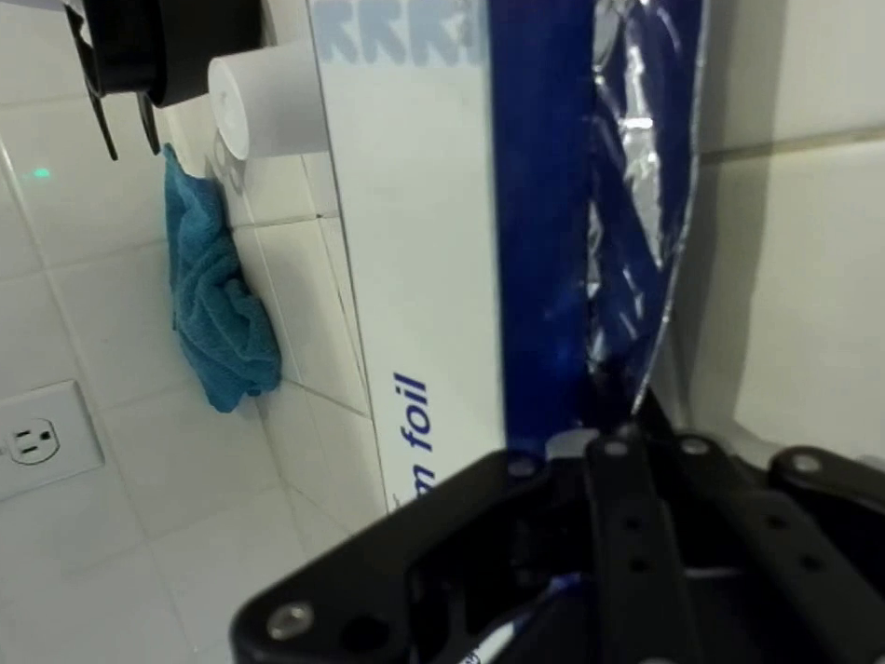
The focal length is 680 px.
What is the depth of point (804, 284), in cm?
14.4
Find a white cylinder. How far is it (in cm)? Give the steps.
Pixel: (279, 101)
Edges: (255, 51), (276, 157)
Apparent span = sqrt((276 - 255)**2 + (157 - 51)**2) = 108 px
Actual span ~ 3.9 cm
Distance from the camera = focal length * actual span / apparent span = 680 * 3.9 / 108 = 24.6 cm
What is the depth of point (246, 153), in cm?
26.2
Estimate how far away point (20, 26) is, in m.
0.48
